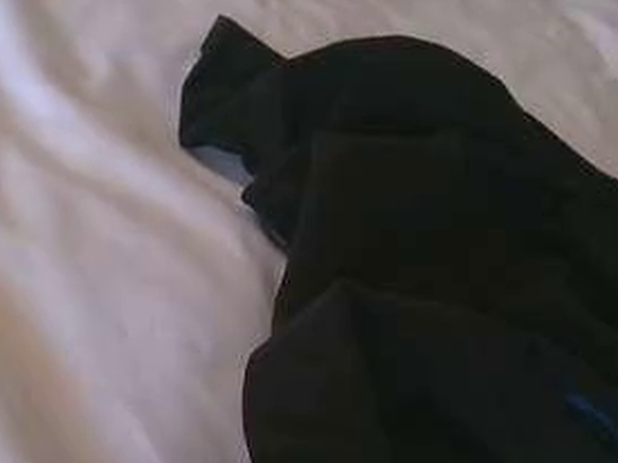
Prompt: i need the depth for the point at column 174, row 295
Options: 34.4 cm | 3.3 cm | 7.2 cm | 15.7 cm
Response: 34.4 cm

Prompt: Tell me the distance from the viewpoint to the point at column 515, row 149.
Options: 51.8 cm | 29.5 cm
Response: 51.8 cm

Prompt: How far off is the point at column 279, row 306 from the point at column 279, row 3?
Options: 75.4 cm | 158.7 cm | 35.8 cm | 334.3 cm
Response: 35.8 cm

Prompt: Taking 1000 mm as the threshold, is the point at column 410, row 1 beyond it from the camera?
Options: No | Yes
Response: No

